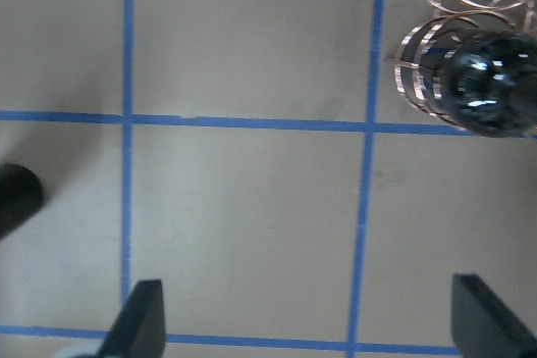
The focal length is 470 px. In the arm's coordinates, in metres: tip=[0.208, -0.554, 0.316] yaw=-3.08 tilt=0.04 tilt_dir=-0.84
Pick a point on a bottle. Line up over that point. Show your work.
Bottle: pixel (496, 83)
Where the gripper would land: (291, 149)
Gap right in the picture ≈ 0.122 m
Gap up in the picture ≈ 0.065 m
Picture right, in the arm's axes = (cos(yaw), sin(yaw)) = (cos(-3.08), sin(-3.08)) = (-0.998, -0.062)
Picture up, in the arm's axes = (-sin(yaw), cos(yaw)) = (0.062, -0.998)
Move = gap right * picture right + gap up * picture up = 0.122 * (-0.998, -0.062) + 0.065 * (0.062, -0.998) = (-0.118, -0.072) m
Goal = tip + move = (0.208, -0.554) + (-0.118, -0.072) = (0.090, -0.626) m
Distance to move = sqrt((-0.118)^2 + (-0.072)^2) = 0.138 m
Lined up already (within 0.02 m)? 0.138 >= 0.02, so no
